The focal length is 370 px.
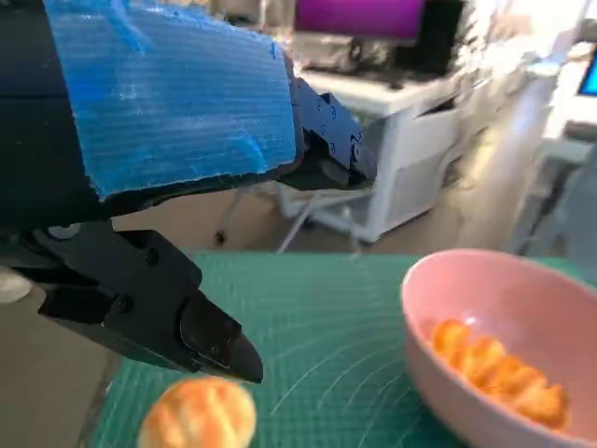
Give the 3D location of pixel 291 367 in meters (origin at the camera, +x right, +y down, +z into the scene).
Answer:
(-0.005, 0.129, 0.335)

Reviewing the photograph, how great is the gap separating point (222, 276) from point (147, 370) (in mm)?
146

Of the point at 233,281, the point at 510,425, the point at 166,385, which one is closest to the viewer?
the point at 510,425

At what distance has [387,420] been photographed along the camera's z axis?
297mm

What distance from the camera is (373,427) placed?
29.0 cm

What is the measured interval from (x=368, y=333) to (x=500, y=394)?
0.440ft

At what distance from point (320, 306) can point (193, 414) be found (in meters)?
0.207

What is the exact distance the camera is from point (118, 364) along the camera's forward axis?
317 mm

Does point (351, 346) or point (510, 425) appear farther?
point (351, 346)

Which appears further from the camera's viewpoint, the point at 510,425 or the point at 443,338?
the point at 443,338

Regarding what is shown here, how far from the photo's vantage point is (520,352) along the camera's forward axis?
346 mm

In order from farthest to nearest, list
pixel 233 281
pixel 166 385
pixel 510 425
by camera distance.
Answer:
pixel 233 281 > pixel 166 385 > pixel 510 425

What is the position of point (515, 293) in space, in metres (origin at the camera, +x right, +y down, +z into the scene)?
(0.213, 0.066, 0.355)

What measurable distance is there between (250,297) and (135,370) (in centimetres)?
13.9

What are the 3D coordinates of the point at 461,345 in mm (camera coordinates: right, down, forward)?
(145, 106, 322)

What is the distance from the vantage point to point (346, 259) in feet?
1.627

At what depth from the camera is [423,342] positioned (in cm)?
24.9

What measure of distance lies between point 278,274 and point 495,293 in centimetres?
23.9

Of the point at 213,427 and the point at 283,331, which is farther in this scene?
the point at 283,331

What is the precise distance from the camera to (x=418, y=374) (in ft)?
0.851

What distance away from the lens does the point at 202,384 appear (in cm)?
24.0

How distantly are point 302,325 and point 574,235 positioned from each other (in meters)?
0.916

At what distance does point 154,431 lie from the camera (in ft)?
0.729
